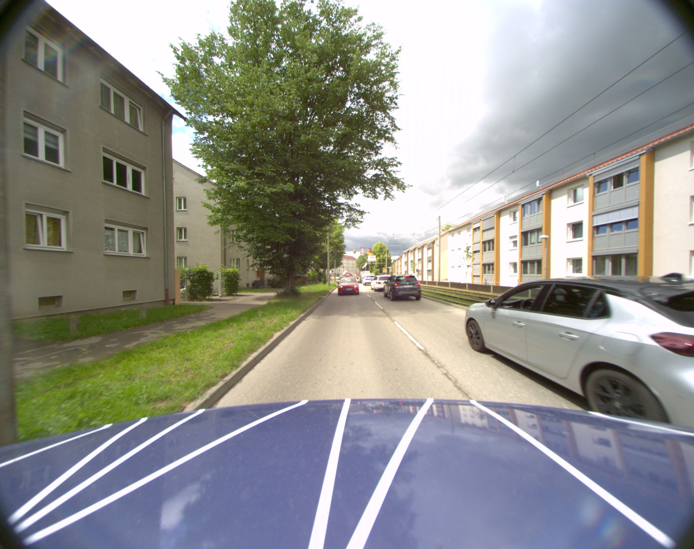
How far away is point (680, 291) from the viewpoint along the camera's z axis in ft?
40.2

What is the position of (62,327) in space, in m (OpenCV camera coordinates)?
(-7.89, 1.39, 6.72)

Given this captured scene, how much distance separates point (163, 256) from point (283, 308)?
6.04 m

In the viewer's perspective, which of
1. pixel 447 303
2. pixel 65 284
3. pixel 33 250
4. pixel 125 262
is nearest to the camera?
pixel 33 250

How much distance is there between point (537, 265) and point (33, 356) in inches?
1102

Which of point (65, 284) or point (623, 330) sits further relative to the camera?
point (65, 284)

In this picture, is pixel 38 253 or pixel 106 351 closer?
pixel 106 351

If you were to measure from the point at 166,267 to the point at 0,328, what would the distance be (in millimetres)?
5377

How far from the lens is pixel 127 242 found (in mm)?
9748

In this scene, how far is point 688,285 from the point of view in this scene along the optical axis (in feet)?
39.1

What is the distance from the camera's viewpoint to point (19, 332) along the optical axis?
6188mm

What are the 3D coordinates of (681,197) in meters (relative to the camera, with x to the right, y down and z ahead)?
(16.63, -3.95, 12.18)

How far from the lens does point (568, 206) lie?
18576mm

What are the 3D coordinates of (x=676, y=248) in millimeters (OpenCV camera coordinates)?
(16670, -1459, 12374)

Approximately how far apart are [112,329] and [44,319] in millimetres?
2536

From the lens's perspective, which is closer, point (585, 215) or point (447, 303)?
point (447, 303)

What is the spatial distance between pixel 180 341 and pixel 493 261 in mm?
30176

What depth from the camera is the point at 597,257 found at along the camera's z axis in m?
15.8

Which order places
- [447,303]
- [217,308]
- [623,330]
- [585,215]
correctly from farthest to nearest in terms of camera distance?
[585,215] → [447,303] → [217,308] → [623,330]

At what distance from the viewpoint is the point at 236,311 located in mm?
11018

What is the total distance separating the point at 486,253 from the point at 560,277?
398 inches

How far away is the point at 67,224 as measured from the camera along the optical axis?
7.68m

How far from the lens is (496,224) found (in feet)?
87.9
